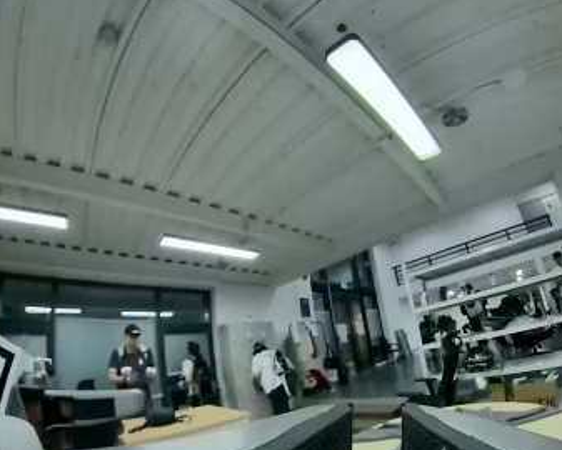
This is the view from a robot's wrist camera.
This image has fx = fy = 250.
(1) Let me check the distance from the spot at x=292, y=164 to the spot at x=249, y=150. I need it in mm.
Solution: 420 millimeters
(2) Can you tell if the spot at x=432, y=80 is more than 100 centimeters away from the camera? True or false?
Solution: true
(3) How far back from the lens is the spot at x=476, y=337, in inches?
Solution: 66.1 inches
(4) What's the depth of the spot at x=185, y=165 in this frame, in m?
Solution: 2.413 meters
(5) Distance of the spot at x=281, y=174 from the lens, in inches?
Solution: 102.1 inches
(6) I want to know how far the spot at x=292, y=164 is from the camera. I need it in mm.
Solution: 2469 millimeters
